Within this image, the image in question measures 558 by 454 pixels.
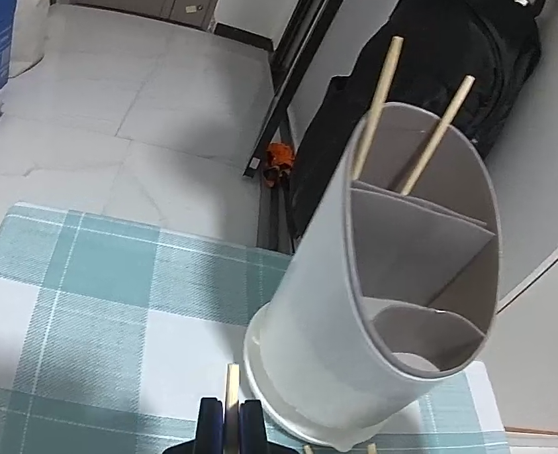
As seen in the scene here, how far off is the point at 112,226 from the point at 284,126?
1.212 metres

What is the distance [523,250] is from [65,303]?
44.9 centimetres

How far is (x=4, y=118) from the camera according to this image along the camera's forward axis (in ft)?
3.225

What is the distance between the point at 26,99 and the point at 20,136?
9.31 inches

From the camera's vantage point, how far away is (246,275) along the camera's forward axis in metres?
0.313

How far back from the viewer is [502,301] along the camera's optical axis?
413mm

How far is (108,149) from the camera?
1.052 metres

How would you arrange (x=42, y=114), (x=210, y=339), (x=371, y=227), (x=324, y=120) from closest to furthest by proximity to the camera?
(x=371, y=227) → (x=210, y=339) → (x=324, y=120) → (x=42, y=114)

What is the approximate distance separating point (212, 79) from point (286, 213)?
36.57 inches

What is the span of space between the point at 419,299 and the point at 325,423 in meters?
0.094

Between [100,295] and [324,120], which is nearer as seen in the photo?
[100,295]

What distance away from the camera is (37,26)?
1133mm

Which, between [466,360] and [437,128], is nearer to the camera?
[466,360]

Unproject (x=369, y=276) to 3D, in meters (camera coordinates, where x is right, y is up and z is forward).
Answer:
(0.049, -0.026, 0.219)

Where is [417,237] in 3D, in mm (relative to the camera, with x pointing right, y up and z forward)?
(72, -3, 205)

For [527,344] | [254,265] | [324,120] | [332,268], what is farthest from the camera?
[324,120]

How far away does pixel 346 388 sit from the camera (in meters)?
0.186

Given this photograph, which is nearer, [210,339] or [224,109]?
[210,339]

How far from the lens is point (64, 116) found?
1092 mm

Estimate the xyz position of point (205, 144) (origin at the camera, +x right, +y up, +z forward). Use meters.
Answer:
(-0.222, 0.262, 1.251)

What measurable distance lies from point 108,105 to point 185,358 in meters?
1.209

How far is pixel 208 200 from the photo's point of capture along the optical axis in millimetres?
1049

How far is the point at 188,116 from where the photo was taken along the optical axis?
4.432ft
